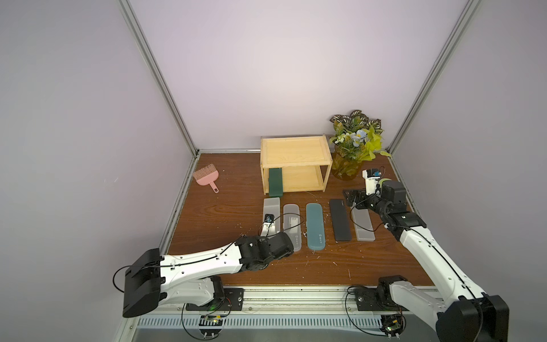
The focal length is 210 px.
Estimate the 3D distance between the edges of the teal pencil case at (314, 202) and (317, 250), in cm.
21.7
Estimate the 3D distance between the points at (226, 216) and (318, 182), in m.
0.48
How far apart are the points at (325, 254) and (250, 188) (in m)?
0.48
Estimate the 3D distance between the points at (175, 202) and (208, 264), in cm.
71.3
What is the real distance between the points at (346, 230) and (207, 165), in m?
0.80
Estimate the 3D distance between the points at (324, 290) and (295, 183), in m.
0.48
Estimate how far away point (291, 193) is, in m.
1.05
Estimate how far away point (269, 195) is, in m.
0.99
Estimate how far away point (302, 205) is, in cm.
99.3
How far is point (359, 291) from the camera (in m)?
0.76
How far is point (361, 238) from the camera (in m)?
0.87
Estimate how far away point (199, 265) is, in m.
0.47
